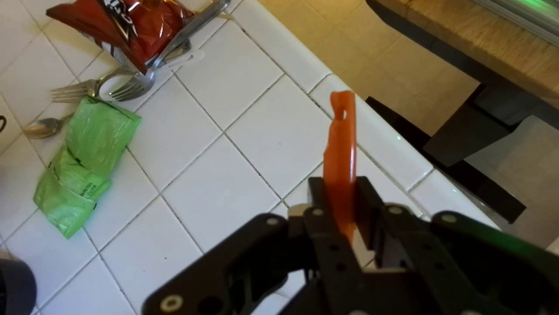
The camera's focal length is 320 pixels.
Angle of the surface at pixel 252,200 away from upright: 90 degrees
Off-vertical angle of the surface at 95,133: 73 degrees
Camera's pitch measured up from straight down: 18 degrees
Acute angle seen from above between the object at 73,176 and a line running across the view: 36 degrees
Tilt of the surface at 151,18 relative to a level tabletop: 23 degrees
